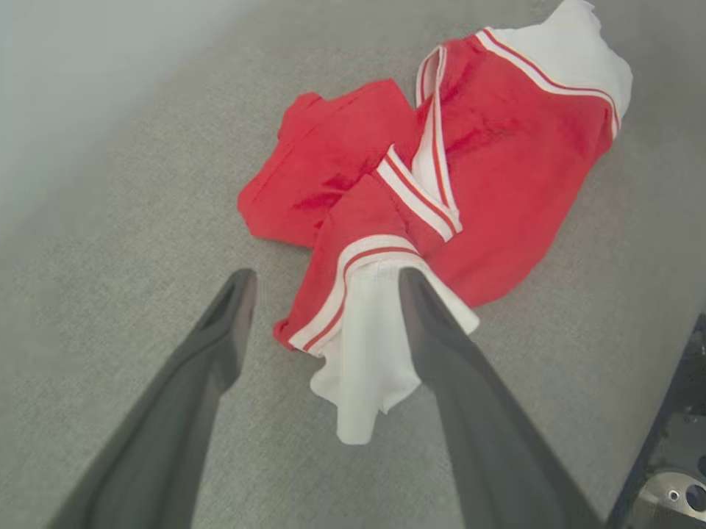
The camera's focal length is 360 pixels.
### Is the spot at pixel [255, 21] out past 84 cm from the camera? True or false?
false

### Let me know the depth of the spot at pixel [152, 261]. Use centimetres.
28.0 cm

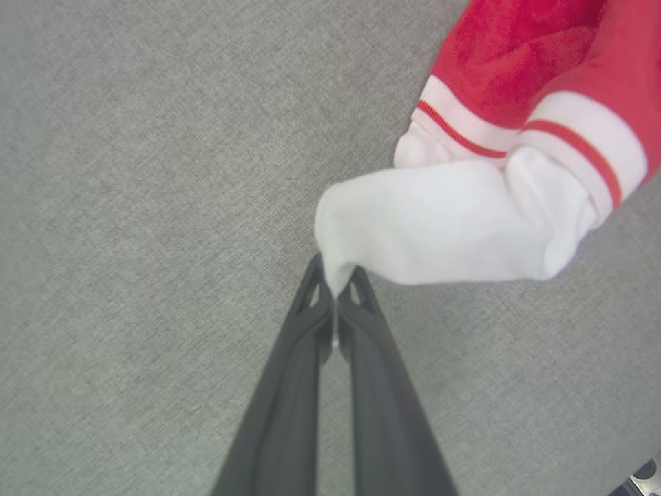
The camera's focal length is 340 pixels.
### Is the spot at pixel [266, 216] out past 30 cm from the camera? True or false?
false

### Let me know the depth of the spot at pixel [538, 377]. Use centimetres.
14.9 cm

